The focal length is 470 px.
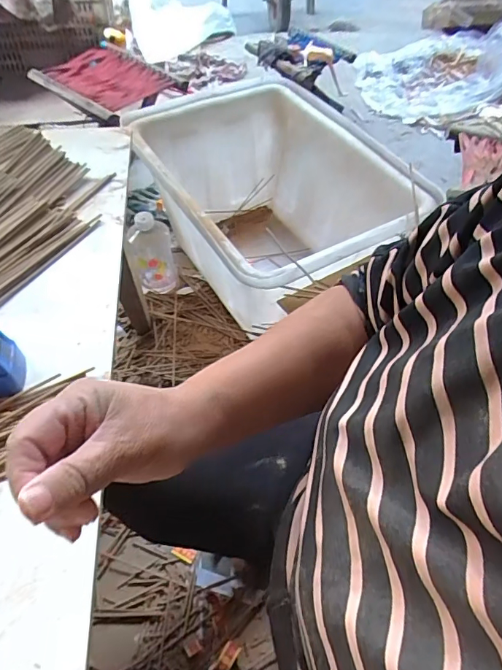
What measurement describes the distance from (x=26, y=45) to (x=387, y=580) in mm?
2013

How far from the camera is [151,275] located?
1.052 meters

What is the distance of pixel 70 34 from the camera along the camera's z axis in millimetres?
1657

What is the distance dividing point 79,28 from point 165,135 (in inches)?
38.48

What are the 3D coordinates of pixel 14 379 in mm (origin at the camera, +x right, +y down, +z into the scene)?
(-225, 43, 444)

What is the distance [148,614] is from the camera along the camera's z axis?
2.366ft

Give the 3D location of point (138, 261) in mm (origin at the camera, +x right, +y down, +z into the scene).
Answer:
(-245, -159, 1016)

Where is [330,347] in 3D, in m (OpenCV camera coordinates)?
(0.057, 0.009, 0.332)

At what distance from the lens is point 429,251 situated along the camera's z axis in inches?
11.24

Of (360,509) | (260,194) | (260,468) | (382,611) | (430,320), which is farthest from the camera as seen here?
(260,194)

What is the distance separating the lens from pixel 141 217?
96.9 centimetres

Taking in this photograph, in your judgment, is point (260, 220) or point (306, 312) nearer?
point (306, 312)

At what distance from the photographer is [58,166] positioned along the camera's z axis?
26.04 inches

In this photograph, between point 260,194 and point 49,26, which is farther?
point 49,26

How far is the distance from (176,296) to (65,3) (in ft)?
3.904

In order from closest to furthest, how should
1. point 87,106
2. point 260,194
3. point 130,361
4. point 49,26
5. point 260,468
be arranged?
point 260,468 → point 130,361 → point 87,106 → point 260,194 → point 49,26

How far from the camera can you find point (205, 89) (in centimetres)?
168.4

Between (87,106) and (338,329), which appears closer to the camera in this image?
(338,329)

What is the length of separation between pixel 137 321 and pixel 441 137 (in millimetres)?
1182

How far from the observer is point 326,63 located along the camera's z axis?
1.458 metres

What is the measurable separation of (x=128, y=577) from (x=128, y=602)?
35 mm

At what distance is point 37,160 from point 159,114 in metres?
0.420

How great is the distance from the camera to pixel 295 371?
0.322 meters
